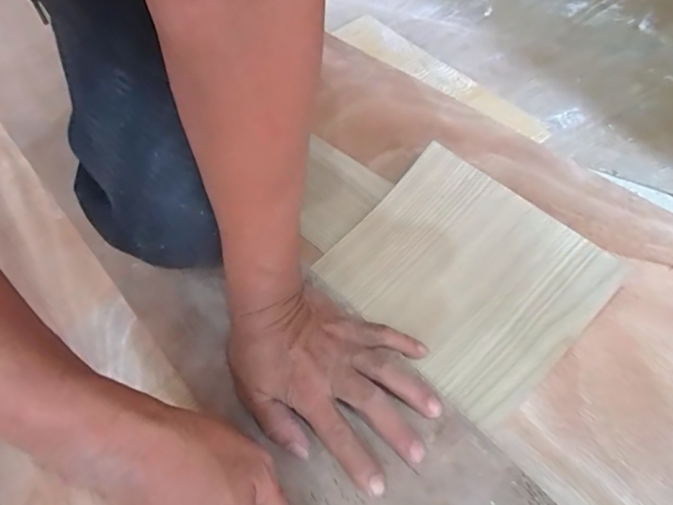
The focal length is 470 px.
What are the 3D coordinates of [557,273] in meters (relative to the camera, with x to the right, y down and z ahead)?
(0.182, 0.018, 0.386)

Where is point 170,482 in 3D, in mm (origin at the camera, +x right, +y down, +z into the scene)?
(-86, 119, 241)

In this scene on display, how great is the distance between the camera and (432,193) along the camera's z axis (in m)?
0.450

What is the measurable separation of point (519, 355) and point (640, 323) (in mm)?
99

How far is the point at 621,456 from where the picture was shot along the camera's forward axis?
0.318m

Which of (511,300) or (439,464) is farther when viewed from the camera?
(511,300)

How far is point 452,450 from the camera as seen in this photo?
0.322 metres

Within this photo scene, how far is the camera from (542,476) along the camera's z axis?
31.5 centimetres

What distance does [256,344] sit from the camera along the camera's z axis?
0.342 m

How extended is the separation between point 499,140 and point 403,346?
0.266 meters

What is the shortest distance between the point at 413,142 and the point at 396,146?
0.019 metres

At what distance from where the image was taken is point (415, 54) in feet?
2.863

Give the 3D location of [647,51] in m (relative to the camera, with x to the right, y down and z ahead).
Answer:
(0.514, -0.332, 0.780)

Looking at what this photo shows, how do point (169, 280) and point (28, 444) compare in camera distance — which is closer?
point (28, 444)

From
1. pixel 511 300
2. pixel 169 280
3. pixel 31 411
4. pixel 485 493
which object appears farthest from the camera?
pixel 169 280

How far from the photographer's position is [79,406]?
0.756 feet

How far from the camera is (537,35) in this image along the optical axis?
84.9 cm

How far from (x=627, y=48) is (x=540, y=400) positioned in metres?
0.725

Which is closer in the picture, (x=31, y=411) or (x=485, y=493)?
(x=31, y=411)

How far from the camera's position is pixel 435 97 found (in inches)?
21.59

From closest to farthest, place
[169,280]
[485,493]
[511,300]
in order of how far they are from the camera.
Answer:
[485,493], [511,300], [169,280]

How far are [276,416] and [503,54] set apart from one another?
765mm

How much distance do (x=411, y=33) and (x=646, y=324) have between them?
704 mm
